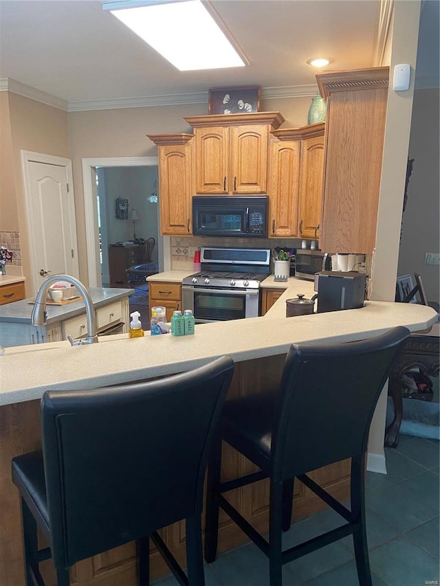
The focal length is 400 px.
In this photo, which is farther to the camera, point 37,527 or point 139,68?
point 139,68

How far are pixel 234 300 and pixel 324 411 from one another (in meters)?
2.56

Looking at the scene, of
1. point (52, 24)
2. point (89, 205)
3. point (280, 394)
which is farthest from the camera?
point (89, 205)

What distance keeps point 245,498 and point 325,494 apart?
38 cm

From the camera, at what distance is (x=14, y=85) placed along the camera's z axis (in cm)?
389

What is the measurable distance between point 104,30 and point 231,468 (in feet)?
9.36

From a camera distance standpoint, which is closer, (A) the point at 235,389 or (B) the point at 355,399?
(B) the point at 355,399

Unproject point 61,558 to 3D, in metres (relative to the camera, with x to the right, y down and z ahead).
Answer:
(-0.38, 0.63, 0.96)

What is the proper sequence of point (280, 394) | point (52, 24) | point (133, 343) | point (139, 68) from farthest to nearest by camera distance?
point (139, 68), point (52, 24), point (133, 343), point (280, 394)

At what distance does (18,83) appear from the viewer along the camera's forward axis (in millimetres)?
3914

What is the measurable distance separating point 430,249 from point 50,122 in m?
4.13

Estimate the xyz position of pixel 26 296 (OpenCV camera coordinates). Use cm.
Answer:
(-202, 4, 421)

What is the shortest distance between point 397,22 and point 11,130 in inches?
139

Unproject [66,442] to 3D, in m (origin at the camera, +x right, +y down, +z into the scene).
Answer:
(-0.33, 0.32, 0.86)

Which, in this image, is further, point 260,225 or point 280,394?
point 260,225

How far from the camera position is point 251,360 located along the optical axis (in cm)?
172

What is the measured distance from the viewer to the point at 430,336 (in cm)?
258

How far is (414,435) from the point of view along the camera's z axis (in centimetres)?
271

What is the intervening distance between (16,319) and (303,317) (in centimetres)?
172

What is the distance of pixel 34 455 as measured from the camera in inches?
47.8

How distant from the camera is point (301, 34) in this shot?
281cm

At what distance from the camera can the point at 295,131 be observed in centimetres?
369

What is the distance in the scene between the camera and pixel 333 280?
2.07m
